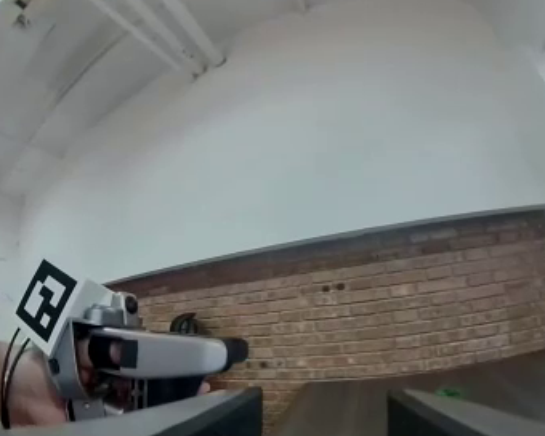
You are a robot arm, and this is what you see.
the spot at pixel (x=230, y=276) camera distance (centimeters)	131.9
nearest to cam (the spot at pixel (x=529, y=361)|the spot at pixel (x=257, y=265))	spot at pixel (x=529, y=361)
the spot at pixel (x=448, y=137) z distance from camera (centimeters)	90.7
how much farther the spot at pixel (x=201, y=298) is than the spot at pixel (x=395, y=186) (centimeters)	42.1
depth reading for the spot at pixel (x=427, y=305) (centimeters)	86.3
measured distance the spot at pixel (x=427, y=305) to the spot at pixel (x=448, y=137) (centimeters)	76.3
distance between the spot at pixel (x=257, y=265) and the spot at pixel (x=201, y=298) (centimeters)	42.0
